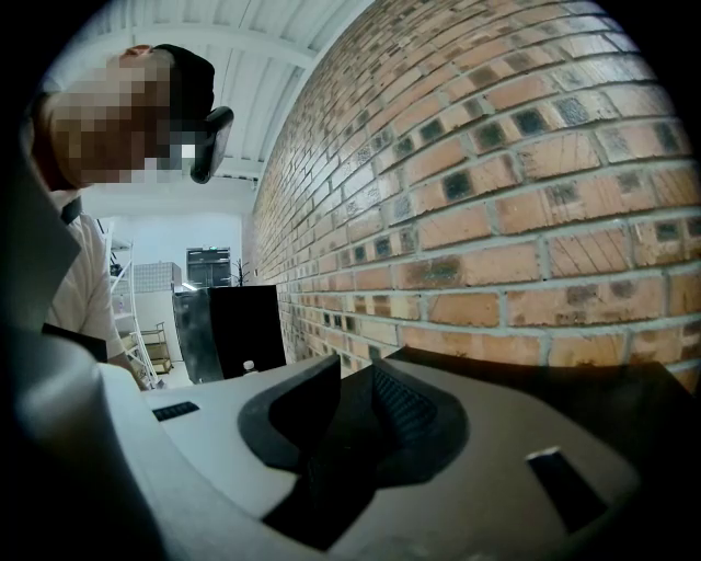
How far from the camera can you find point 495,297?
181mm

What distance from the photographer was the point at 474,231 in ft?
0.649

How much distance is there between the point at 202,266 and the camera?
8.823 feet

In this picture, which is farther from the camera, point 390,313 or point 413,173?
point 390,313

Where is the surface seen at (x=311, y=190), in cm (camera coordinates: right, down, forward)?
(-15.7, -33.6, 59.1)

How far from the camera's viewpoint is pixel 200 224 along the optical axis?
2.587 meters

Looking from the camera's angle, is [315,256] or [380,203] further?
[315,256]

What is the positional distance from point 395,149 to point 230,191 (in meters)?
2.739

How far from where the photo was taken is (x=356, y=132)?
36.7 centimetres

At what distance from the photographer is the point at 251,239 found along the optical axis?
94.59 inches

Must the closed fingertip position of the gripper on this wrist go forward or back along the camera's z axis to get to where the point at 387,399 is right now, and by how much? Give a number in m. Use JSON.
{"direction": "back", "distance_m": 0.023}

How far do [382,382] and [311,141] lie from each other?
834 mm

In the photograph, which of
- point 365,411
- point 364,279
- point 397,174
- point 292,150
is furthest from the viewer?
point 292,150

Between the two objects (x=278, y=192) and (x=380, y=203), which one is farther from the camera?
(x=278, y=192)

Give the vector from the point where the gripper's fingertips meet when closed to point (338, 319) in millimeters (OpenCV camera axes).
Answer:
(-32, 78, 384)

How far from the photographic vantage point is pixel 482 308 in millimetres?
196

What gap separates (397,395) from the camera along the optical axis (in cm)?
7.6

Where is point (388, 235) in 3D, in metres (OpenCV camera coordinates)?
(0.074, -0.083, 0.323)

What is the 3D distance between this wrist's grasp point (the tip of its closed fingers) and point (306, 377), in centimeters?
3.3

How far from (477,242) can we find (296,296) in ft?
2.484

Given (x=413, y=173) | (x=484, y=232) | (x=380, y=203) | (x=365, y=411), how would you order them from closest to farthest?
(x=365, y=411) < (x=484, y=232) < (x=413, y=173) < (x=380, y=203)

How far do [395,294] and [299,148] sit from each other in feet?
2.804

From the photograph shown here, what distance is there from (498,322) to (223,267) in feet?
13.303

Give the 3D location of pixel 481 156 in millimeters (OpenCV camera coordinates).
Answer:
(187, -174, 169)

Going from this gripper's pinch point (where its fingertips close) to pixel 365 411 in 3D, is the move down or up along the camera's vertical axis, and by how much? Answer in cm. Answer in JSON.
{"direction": "down", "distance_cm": 8.0}

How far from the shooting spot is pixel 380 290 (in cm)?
35.1

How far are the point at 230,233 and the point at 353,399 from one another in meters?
3.970
